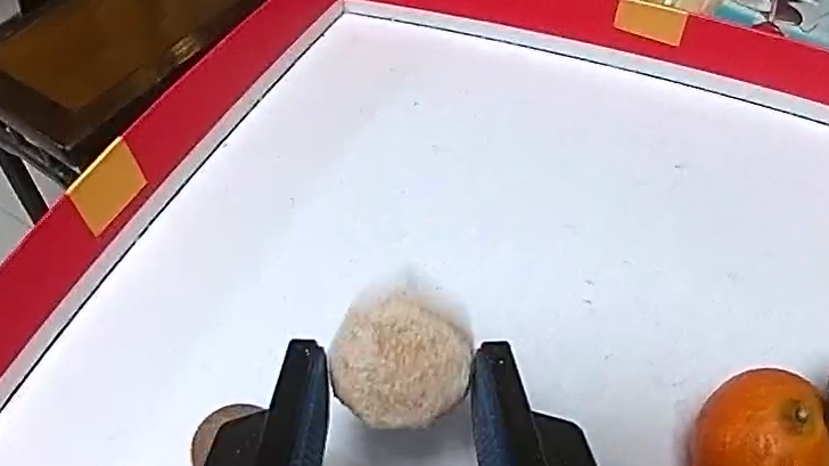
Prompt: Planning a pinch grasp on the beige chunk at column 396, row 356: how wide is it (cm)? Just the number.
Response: 2.4

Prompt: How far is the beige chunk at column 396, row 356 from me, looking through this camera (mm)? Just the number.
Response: 116

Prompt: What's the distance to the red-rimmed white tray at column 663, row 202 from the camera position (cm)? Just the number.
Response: 19.7

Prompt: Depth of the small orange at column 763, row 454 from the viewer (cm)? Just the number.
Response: 11.3

